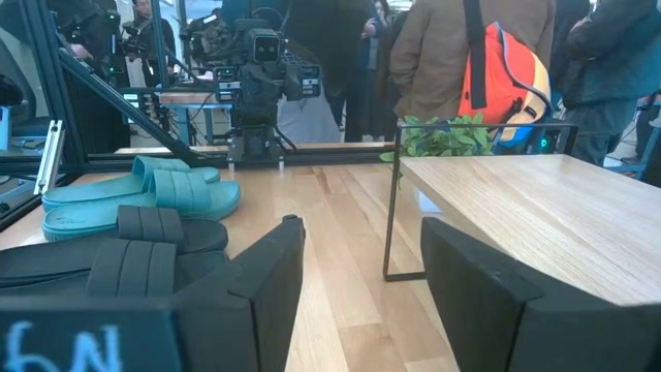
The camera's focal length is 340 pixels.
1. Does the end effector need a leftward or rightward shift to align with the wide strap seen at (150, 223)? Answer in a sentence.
To center on the wide strap seen at (150, 223), the arm must translate left.
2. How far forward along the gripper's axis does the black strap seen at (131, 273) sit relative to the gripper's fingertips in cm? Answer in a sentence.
Ignoring sideways offset, the black strap seen at (131, 273) is ahead of the fingertips along the gripper's axis by 16.2 cm.
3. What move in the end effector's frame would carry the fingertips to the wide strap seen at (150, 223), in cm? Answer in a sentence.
The gripper should go 21.2 cm left, 11.6 cm down and 24.4 cm forward.
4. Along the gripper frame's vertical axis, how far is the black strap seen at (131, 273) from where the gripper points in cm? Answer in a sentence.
In the gripper's frame, the black strap seen at (131, 273) sits relative to its pointing line, up or down, at 12.5 cm down.
